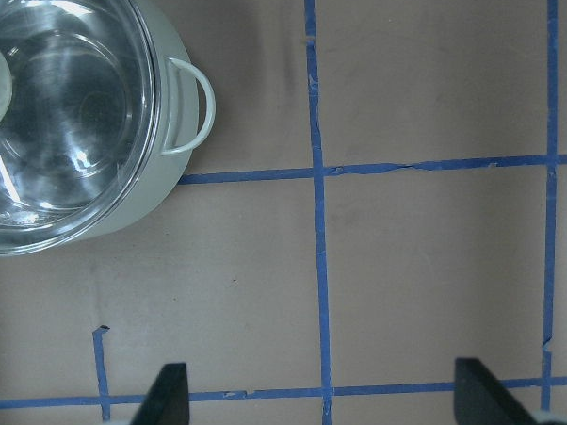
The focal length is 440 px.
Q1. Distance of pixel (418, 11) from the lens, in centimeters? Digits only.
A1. 42.2

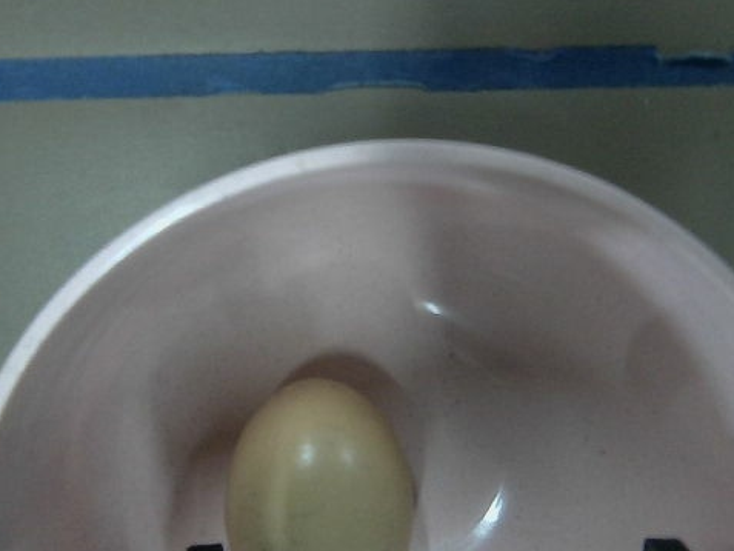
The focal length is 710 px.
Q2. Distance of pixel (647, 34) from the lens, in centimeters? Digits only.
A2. 17.6

